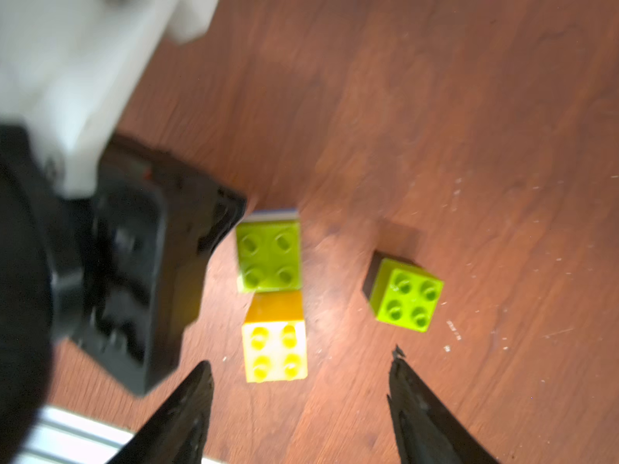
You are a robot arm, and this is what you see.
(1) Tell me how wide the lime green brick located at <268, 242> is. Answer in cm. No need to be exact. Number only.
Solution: 3
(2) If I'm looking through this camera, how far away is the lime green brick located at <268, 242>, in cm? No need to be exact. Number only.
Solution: 13
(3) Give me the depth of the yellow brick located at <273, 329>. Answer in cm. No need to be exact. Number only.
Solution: 13
